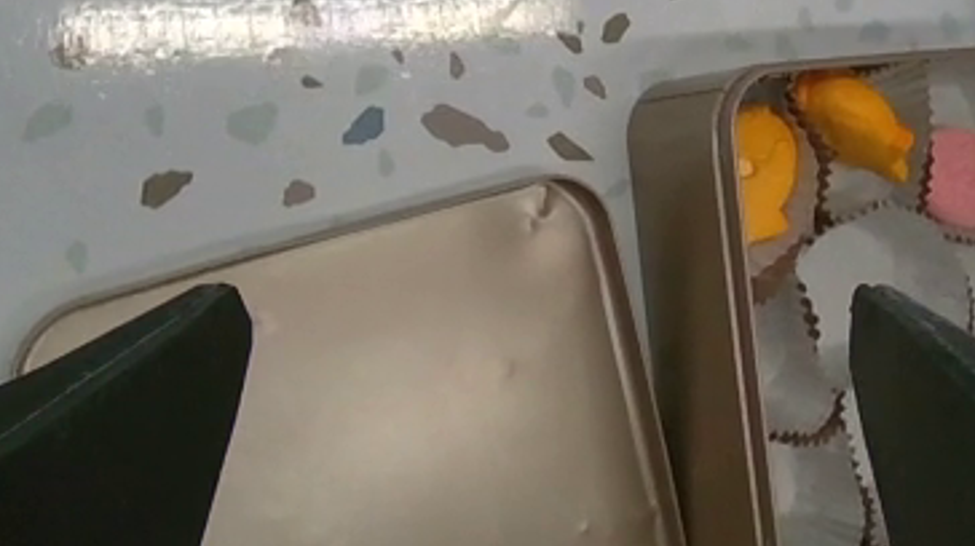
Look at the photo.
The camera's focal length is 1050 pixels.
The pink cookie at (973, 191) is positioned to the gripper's right.
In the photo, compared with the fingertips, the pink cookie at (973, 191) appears higher.
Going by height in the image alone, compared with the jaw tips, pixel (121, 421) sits lower.
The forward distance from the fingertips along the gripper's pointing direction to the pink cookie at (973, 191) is 185 millimetres.
